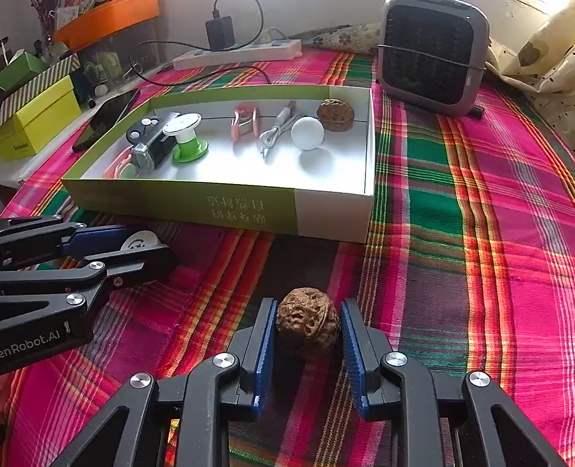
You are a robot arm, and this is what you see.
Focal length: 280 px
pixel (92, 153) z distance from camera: 20 cm
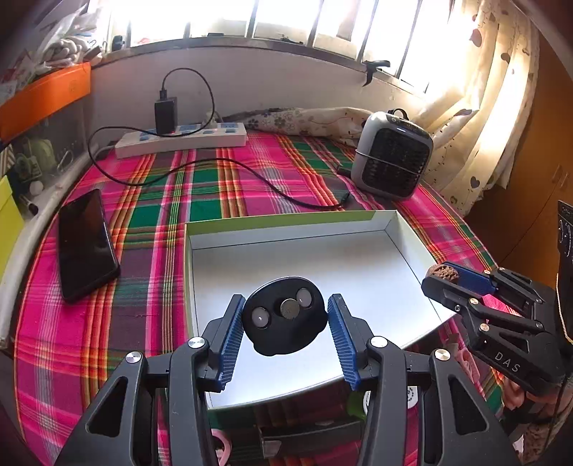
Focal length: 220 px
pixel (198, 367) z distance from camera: 7 cm
